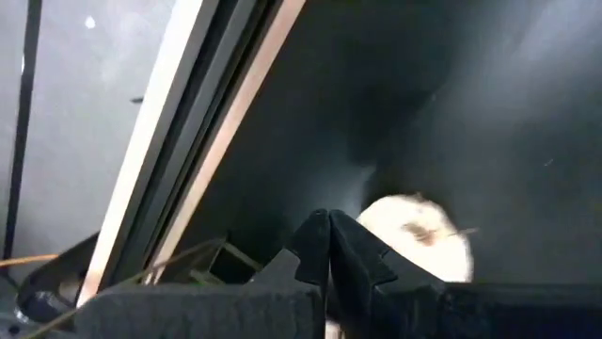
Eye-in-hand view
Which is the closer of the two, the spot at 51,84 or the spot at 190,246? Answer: spot at 190,246
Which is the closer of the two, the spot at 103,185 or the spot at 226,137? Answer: spot at 226,137
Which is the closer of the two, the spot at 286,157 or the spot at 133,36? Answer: spot at 286,157
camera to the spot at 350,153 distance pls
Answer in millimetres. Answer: 121
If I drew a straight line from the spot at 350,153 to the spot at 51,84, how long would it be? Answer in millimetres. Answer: 1743
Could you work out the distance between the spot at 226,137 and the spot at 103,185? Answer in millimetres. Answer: 1635
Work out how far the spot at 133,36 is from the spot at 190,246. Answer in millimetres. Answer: 1243
